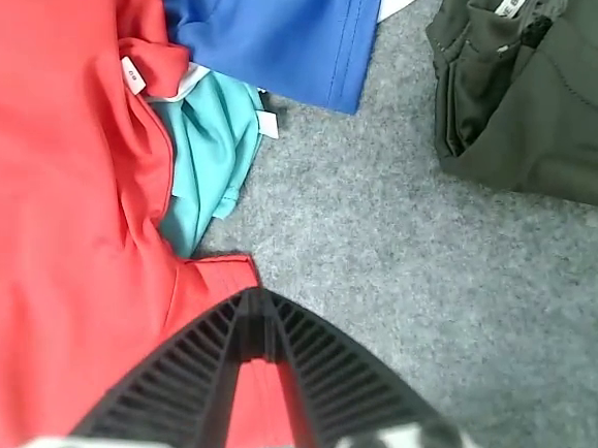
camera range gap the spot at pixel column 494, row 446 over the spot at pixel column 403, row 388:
144 millimetres
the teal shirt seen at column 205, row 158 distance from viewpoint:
237 millimetres
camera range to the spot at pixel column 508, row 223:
241 millimetres
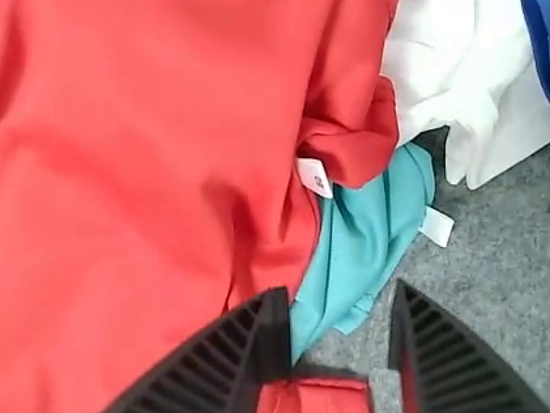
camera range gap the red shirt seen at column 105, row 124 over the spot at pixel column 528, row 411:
96 millimetres
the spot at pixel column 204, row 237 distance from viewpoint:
195 millimetres
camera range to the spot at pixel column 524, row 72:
224 millimetres
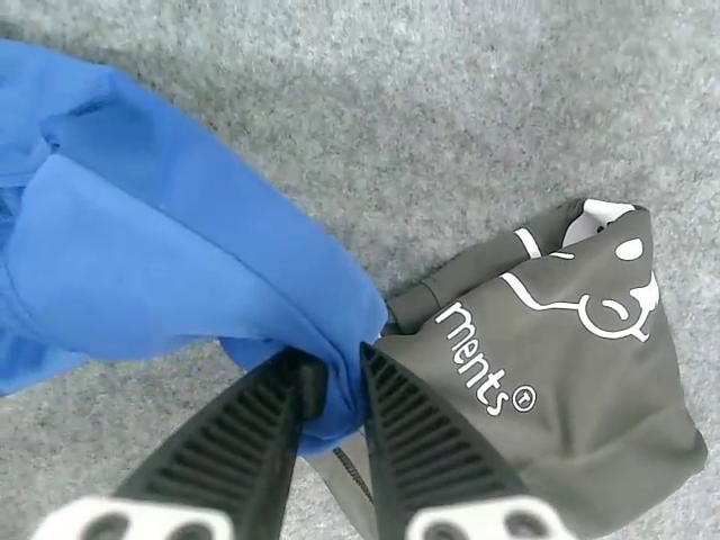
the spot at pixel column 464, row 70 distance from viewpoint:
204 millimetres
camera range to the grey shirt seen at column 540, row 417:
238 millimetres
